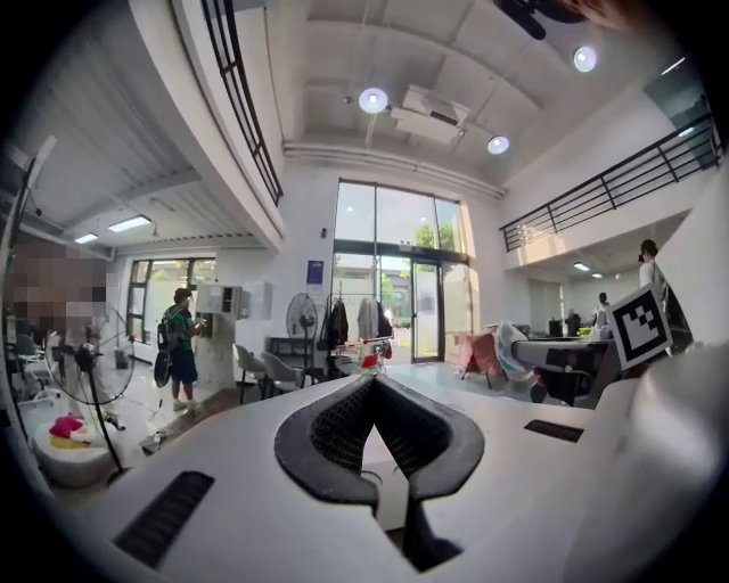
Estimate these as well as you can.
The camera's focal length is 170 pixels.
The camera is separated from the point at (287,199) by 3.31 m.
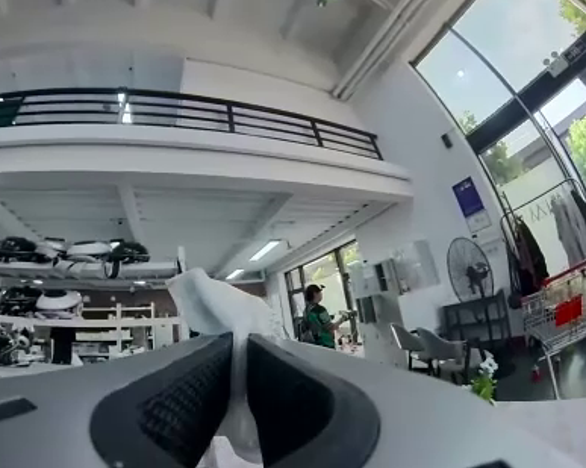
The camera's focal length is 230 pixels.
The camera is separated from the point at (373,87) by 3.97 m.
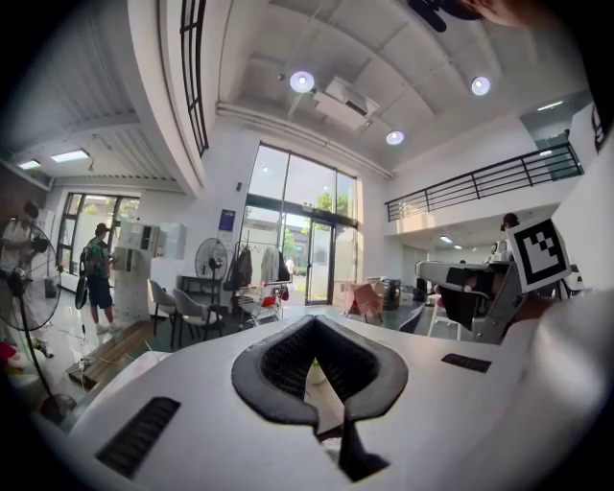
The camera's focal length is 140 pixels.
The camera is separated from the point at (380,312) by 2.93 m.
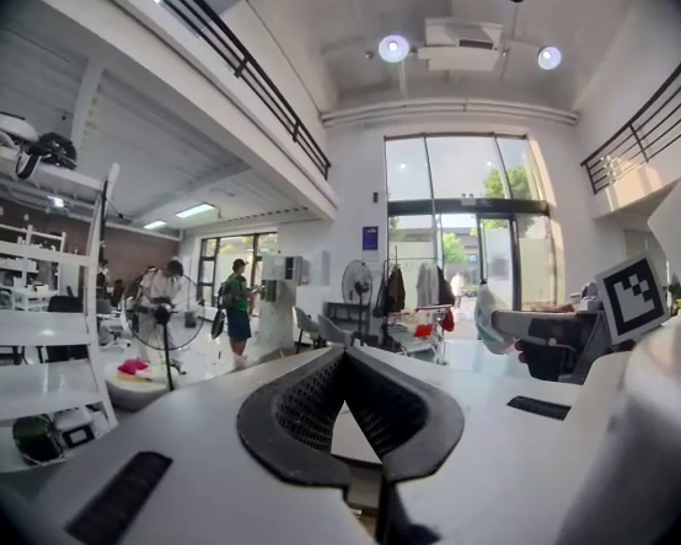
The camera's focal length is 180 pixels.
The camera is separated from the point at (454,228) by 3.31 m.
